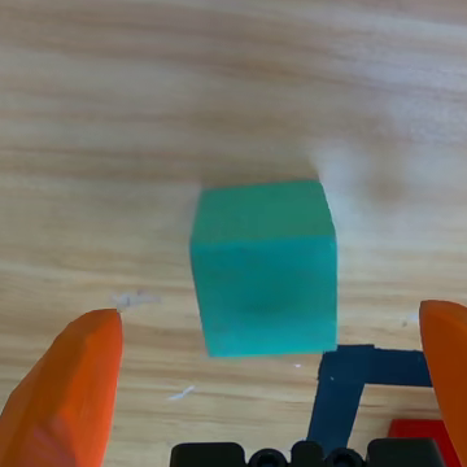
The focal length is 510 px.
The physical width of the green cube comes out to 4 cm.
The span of the green cube along its longest direction is 6 cm.
Seen from the camera, the green cube lies at a depth of 14 cm.
